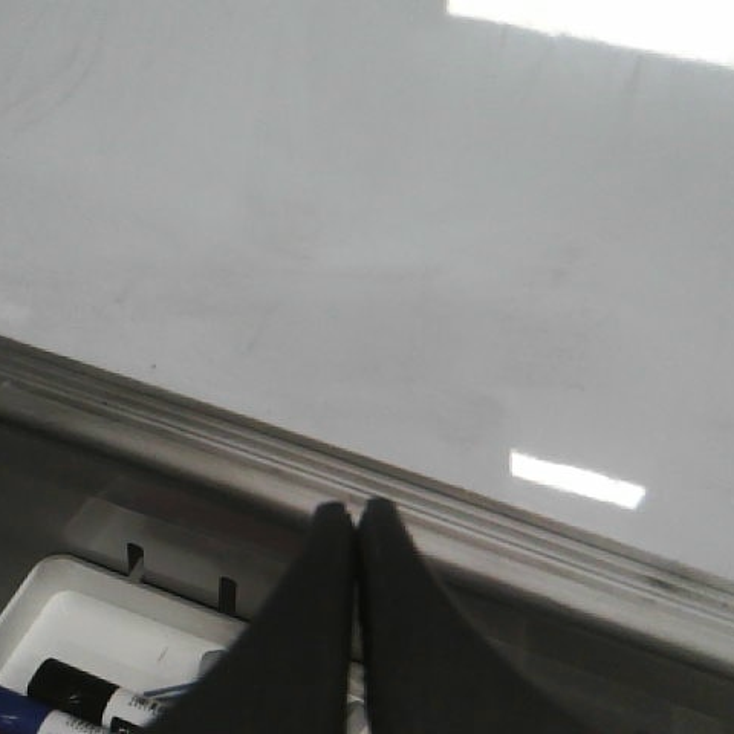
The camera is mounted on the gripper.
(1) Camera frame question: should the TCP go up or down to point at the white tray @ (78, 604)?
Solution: Down
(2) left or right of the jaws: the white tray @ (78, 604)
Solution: Left
